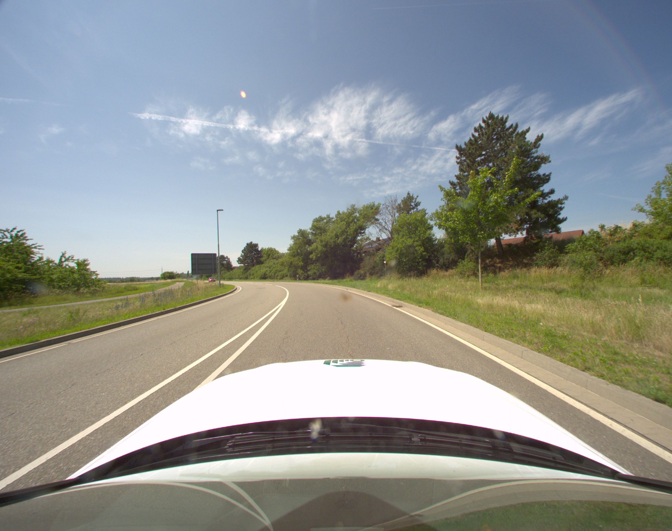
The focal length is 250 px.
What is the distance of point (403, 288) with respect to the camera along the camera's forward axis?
15.0 metres

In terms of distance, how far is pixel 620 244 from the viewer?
575 inches

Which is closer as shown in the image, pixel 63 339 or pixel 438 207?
pixel 63 339

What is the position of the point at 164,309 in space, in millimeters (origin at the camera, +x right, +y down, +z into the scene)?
(-7713, 1954, 11018)

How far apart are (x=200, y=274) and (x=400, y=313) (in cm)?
3523

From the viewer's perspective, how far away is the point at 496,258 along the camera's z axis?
69.7 ft

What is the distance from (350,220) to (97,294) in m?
30.9

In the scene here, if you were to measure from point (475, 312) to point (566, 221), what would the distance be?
20.3 metres

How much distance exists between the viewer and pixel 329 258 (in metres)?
37.8

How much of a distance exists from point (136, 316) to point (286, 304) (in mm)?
5504

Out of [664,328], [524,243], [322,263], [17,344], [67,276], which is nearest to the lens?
[664,328]

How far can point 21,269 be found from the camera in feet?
75.6

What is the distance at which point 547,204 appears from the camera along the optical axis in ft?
58.8

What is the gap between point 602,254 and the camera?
15.6 meters

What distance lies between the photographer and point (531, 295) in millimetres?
8714

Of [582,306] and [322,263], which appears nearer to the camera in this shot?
[582,306]

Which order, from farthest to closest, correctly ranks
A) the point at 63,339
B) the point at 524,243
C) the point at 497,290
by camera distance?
the point at 524,243, the point at 497,290, the point at 63,339

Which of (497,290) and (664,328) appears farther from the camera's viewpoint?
(497,290)

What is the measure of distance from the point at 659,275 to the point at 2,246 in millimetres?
46497

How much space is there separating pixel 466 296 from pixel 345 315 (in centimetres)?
495

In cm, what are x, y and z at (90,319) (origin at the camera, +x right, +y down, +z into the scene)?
(-896, 197, 900)

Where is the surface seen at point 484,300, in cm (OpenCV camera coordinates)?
(493, 122, 863)

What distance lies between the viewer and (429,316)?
24.6 feet
